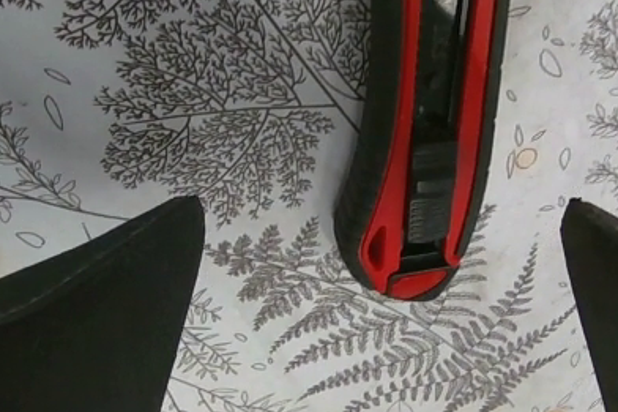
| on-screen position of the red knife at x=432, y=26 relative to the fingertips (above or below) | above |
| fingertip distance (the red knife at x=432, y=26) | 47 mm |
